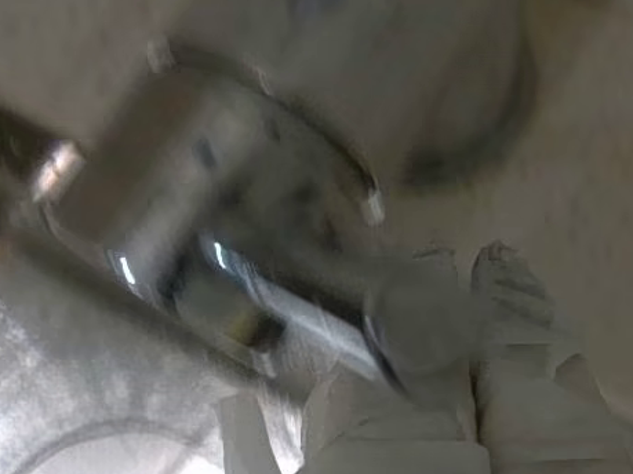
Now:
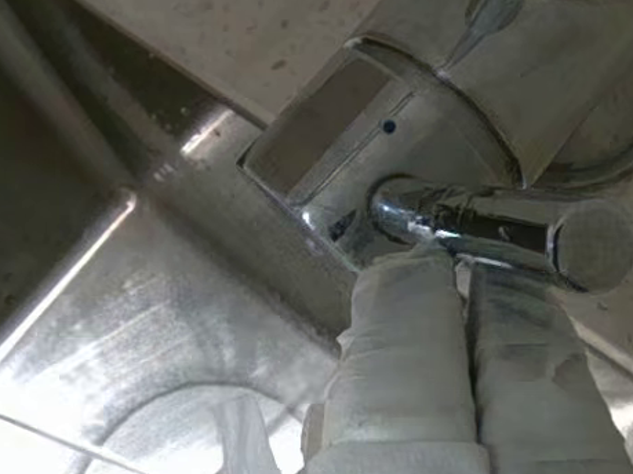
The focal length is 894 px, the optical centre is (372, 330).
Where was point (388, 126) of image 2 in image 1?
[204, 153]
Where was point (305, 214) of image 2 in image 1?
[125, 267]
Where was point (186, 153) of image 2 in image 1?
[36, 191]
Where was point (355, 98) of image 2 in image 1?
[162, 126]
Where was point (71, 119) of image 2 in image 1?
out of view
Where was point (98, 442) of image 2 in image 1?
out of view
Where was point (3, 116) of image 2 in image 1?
out of view
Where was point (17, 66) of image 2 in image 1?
out of view
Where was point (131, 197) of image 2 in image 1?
out of view
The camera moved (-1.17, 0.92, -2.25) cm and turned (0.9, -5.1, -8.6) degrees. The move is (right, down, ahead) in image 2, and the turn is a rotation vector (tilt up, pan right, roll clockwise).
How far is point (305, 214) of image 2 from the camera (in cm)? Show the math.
In image 1: (125, 267)
Lens distortion: small
Without the rotation = (125, 267) rotated by (-0.9, 5.1, 8.6) degrees = (220, 253)
Disparity in x = 220 - 305 = -85 px
Pixels from centre = 220 - 372 = -152 px
Depth = (focal length · move right - pixels from centre · move ahead) / disparity = (894 · (-1.17) - (-152) · (-2.25)) / (-85) = (-1045.98 - 342) / (-85) = -1387.98 / (-85) = 16.3 cm
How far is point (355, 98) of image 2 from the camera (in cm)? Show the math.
In image 1: (162, 126)
Lens distortion: small
Without the rotation = (162, 126) rotated by (-0.9, 5.1, 8.6) degrees = (276, 121)
Disparity in x = 276 - 355 = -79 px
Pixels from centre = 276 - 372 = -96 px
Depth = (focal length · move right - pixels from centre · move ahead) / disparity = (894 · (-1.17) - (-96) · (-2.25)) / (-79) = (-1045.98 - 216) / (-79) = -1261.98 / (-79) = 16.0 cm
